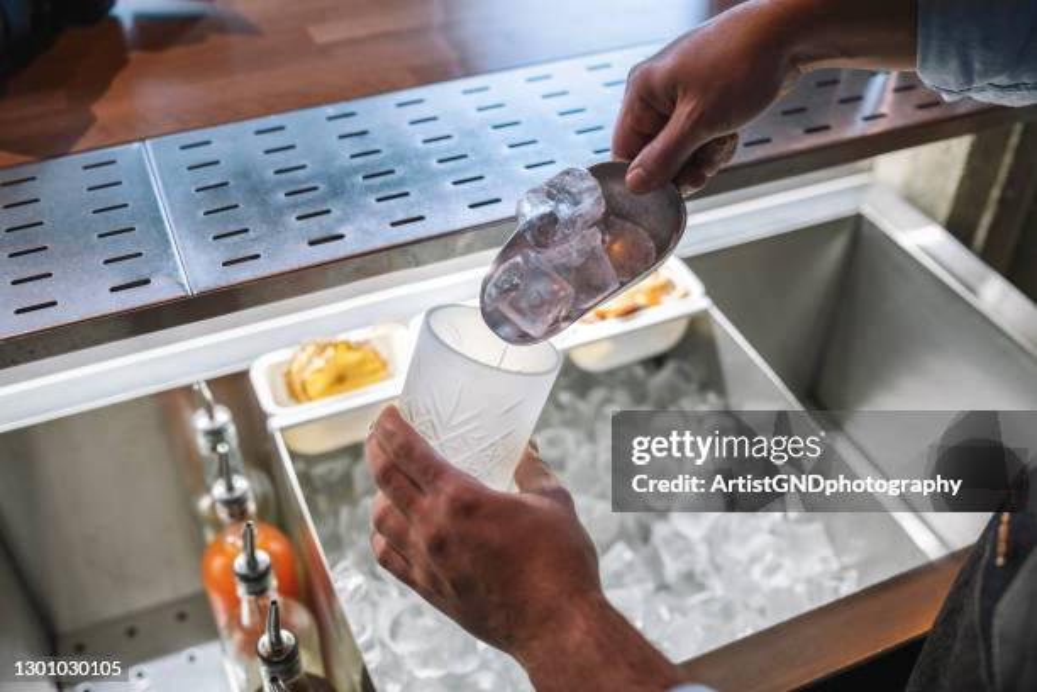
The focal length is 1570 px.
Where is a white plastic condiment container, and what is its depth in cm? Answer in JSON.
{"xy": [334, 409], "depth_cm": 116.9}
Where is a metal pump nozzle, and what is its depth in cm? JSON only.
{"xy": [278, 648], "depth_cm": 100.2}
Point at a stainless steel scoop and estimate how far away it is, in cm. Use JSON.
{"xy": [619, 206], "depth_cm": 92.9}
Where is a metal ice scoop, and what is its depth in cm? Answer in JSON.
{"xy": [578, 256], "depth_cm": 88.1}
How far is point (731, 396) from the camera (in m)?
1.300
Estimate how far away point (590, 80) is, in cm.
113.3
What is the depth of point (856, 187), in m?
1.355
